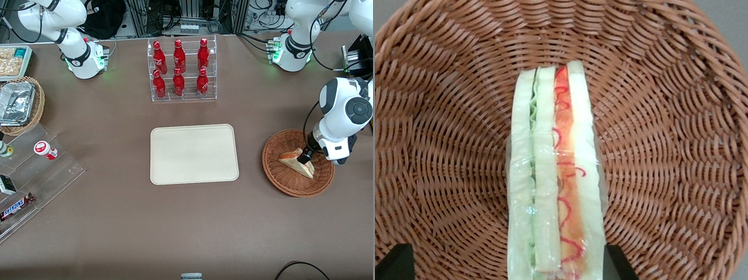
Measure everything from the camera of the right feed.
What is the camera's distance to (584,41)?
247mm

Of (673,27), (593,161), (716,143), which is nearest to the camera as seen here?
(593,161)

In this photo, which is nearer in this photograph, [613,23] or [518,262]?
[518,262]

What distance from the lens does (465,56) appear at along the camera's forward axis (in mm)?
244

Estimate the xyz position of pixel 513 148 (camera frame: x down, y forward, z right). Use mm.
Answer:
(5, 191, -29)

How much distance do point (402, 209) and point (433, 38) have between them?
0.136 metres

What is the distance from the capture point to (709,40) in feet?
0.675

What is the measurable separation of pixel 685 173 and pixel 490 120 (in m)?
0.159

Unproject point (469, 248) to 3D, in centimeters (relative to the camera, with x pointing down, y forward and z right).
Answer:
(9.2, 26.5, -7.8)

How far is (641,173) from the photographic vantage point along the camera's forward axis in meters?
0.266

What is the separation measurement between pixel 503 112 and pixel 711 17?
17.9cm

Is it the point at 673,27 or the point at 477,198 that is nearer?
the point at 673,27

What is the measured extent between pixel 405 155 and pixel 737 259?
257 millimetres

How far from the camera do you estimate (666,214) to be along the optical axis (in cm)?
26.7

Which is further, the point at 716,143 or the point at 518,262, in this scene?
the point at 716,143

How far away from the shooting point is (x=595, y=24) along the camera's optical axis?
0.234 meters

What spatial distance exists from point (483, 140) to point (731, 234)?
0.190 meters

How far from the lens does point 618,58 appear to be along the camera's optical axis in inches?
9.86

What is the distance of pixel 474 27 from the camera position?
0.740 ft

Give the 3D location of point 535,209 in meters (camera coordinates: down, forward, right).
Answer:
(0.037, 0.169, -0.014)

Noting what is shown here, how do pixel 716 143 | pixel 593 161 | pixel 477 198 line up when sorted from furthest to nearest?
pixel 477 198
pixel 716 143
pixel 593 161

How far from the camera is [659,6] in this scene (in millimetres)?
200

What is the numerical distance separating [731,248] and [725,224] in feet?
0.053
